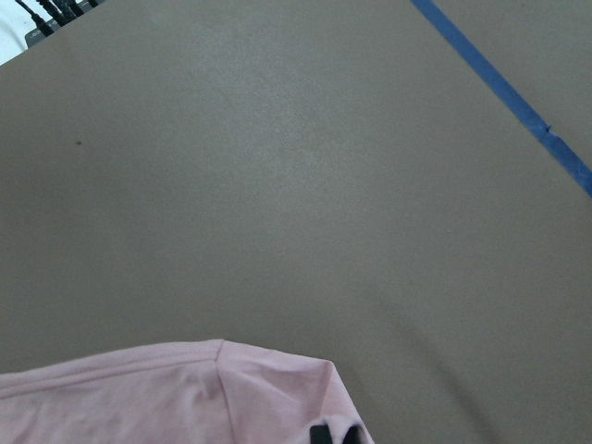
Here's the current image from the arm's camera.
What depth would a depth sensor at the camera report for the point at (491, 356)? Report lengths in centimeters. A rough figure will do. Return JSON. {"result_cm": 20}
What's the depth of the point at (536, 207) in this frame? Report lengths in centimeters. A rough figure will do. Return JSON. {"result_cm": 22}
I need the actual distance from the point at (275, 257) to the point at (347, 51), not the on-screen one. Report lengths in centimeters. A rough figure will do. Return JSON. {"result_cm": 13}
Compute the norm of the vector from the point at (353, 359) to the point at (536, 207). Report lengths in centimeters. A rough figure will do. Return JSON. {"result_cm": 12}
